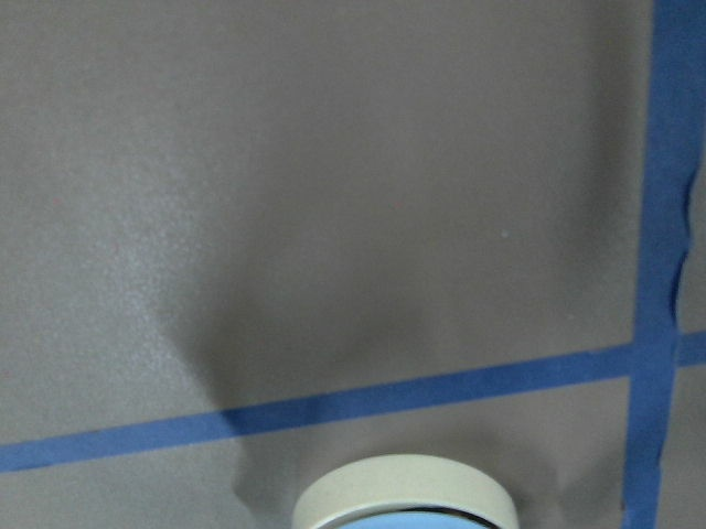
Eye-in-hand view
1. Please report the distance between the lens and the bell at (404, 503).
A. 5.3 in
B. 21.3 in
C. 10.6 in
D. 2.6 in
A.
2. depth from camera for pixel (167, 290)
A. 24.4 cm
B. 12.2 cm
B.
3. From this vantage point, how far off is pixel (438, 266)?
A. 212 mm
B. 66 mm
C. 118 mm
C.
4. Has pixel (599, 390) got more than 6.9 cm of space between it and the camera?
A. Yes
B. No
A.
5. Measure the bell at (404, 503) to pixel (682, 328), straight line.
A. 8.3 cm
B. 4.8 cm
A.
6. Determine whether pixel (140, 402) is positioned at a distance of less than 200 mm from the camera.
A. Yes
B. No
A.
